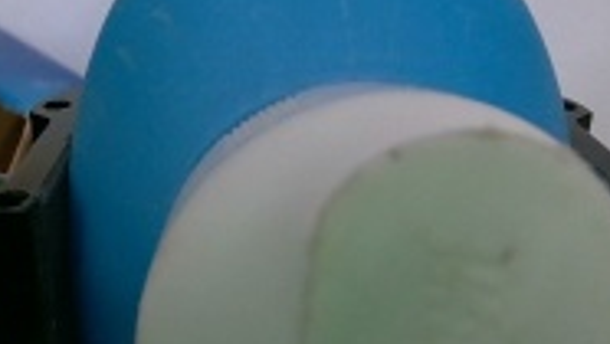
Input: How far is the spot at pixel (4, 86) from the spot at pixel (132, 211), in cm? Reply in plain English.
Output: A straight line from the spot at pixel (4, 86) to the spot at pixel (132, 211) would be 20.8 centimetres long.
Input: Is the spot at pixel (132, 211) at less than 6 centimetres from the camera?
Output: nope
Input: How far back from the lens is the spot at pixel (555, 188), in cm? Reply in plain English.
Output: The distance from the camera to the spot at pixel (555, 188) is 6.0 centimetres.
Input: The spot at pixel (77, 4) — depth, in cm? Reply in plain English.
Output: Relative to the camera, the spot at pixel (77, 4) sits at a depth of 41.4 centimetres.
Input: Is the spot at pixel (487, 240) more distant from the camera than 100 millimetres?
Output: nope
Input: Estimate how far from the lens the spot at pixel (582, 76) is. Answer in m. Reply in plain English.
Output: The camera is separated from the spot at pixel (582, 76) by 0.435 metres.
